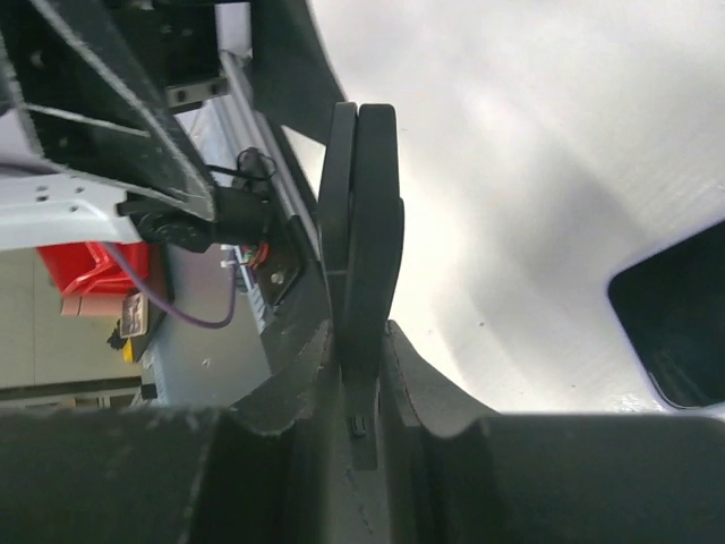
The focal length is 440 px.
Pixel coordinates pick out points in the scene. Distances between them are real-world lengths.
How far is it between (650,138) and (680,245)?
5.9 centimetres

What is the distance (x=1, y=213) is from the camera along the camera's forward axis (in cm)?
35.8

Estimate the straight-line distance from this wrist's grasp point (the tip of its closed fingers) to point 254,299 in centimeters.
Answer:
38.9

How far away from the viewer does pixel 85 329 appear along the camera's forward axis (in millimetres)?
2398

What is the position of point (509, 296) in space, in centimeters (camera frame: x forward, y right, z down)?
(27.4, 9.0, 1.2)

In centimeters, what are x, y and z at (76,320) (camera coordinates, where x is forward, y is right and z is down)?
(238.6, -156.5, 23.1)

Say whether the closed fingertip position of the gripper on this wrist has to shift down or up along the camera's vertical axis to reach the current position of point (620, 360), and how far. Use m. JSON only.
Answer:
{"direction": "down", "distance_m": 0.025}

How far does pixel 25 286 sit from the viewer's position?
7.560 ft

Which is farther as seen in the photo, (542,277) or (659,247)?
(542,277)

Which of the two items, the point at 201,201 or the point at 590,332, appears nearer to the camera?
the point at 201,201

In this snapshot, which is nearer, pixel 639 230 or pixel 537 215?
pixel 639 230

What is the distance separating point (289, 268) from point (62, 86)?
30.3cm

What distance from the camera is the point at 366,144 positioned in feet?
0.374

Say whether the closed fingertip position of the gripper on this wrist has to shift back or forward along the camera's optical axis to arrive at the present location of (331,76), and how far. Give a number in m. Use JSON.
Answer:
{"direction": "forward", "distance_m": 0.049}

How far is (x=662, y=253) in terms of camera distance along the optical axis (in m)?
0.204

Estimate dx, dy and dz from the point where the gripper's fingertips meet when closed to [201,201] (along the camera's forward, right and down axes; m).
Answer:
(0.005, -0.055, -0.044)

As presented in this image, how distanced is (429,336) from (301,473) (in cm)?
27.4

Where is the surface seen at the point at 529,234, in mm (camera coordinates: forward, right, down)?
(267, 100, -26)

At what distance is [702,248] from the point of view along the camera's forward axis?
193 mm

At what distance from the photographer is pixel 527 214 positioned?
0.879 ft

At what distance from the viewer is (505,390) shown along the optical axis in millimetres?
273

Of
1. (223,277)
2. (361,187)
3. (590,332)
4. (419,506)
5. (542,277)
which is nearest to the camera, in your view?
(419,506)

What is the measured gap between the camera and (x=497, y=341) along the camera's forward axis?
0.279 metres

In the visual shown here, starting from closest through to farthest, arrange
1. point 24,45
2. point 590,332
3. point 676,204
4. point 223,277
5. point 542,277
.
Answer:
1. point 24,45
2. point 676,204
3. point 590,332
4. point 542,277
5. point 223,277

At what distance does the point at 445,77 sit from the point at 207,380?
1.618ft

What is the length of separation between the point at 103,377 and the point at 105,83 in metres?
2.659

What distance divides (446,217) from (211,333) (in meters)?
0.417
